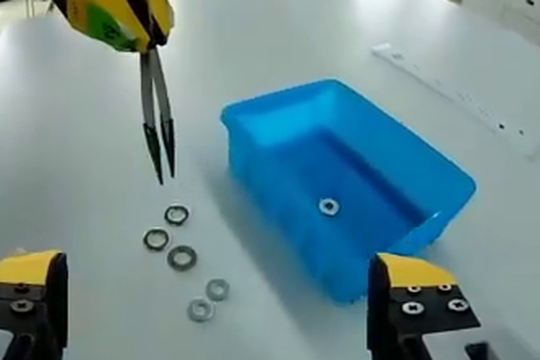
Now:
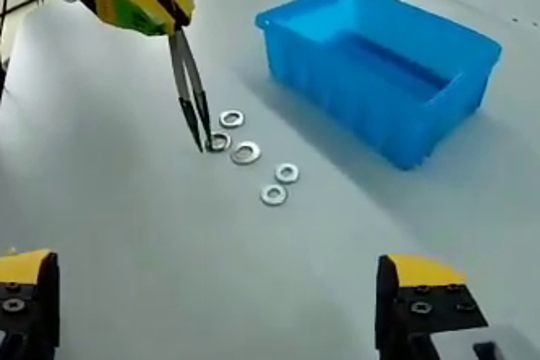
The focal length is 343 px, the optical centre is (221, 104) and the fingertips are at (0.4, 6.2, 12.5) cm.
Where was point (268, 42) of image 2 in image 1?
[231, 137]
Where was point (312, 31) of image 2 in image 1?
[279, 130]
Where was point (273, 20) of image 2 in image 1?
[239, 117]
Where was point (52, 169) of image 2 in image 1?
[0, 219]
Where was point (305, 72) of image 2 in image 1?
[261, 181]
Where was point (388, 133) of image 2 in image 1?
[331, 267]
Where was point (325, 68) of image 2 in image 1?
[280, 183]
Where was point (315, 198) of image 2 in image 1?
[241, 322]
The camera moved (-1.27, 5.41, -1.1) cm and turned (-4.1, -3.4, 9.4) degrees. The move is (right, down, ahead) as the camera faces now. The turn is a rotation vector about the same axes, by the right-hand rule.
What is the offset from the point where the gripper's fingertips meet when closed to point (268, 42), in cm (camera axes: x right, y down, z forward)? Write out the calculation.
In image 1: (231, 137)
Lens distortion: small
With the camera's turn undone = (231, 137) rotated by (4.1, 3.4, -9.4) degrees = (255, 109)
Parallax in y = 109 - 42 = 67 px
Pixels from centre = 109 - 104 = 5 px
Depth = (focal length * move down - pixels from centre * move ahead) / parallax = (343 * 5.41 - 5 * (-1.1)) / 67 = (1855.63 - (-5.5)) / 67 = 1861.13 / 67 = 27.8 cm
Right of the camera = (x - centre x) * depth / focal length = (268 - 221) * 27.8 / 343 = 3.8 cm
Down from the camera = (y - centre y) * depth / focal length = (42 - 104) * 27.8 / 343 = -5.0 cm
From the fingertips = (right, down, depth) - fingertips = (3.8, -5.0, 27.8) - (0.4, 6.2, 12.5) = (3.4, -11.2, 15.3) cm
Between the fingers? no
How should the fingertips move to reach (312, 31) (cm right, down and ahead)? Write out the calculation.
In image 1: (279, 130)
Lens distortion: small
With the camera's turn undone = (279, 130) rotated by (4.1, 3.4, -9.4) degrees = (301, 94)
Parallax in y = 94 - 31 = 63 px
Pixels from centre = 94 - 104 = -10 px
Depth = (focal length * move down - pixels from centre * move ahead) / parallax = (343 * 5.41 - (-10) * (-1.1)) / 63 = (1855.63 - 11) / 63 = 1844.63 / 63 = 29.3 cm
Right of the camera: about 8.1 cm
Down from the camera: about -6.5 cm
From the fingertips = (right, down, depth) - fingertips = (8.1, -6.5, 29.3) - (0.4, 6.2, 12.5) = (7.7, -12.7, 16.8) cm
Between the fingers? no
